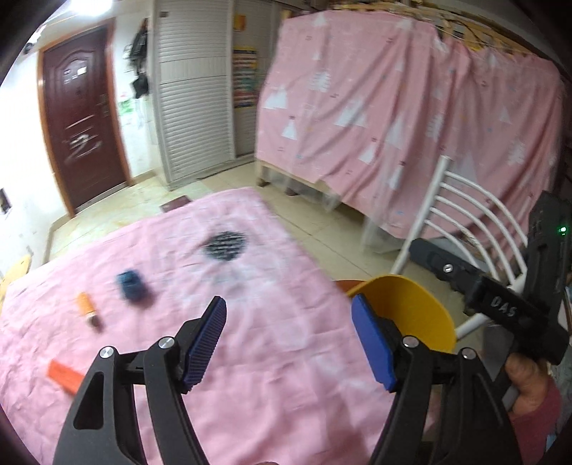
Q: Can you tell how far point (386, 155) is from the camera?
A) 19.6 inches
B) 42.0 inches
A: B
Q: hey which is further back, point (400, 194) or point (311, 166)
A) point (400, 194)
B) point (311, 166)
A: B
Q: Would you say point (276, 365) sits under 10 inches away from the camera?
A) No
B) Yes
A: B
Q: Between point (143, 84) and point (135, 110), which is at greater depth?
A) point (135, 110)
B) point (143, 84)
A: A
Q: Measure how far point (386, 155) and point (143, 84) are from each other.
A) 73.5 inches
B) 39.9 inches
A: A
Q: i need the depth for point (206, 299)
A) 8.1 inches
B) 2.3 inches
C) 15.4 inches
D) 4.3 inches
A: A
